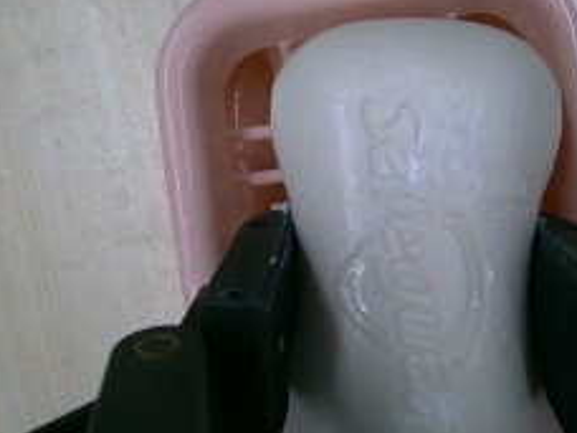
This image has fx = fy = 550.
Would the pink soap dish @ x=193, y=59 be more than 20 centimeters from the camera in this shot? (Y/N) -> N
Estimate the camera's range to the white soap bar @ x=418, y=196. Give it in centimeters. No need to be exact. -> 7 centimeters
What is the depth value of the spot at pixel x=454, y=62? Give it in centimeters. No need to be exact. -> 7 centimeters
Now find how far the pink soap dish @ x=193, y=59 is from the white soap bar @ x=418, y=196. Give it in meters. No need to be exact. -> 0.06 meters
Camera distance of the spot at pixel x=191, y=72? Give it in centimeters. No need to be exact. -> 11 centimeters
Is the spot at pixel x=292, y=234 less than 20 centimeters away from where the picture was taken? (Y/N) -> Y
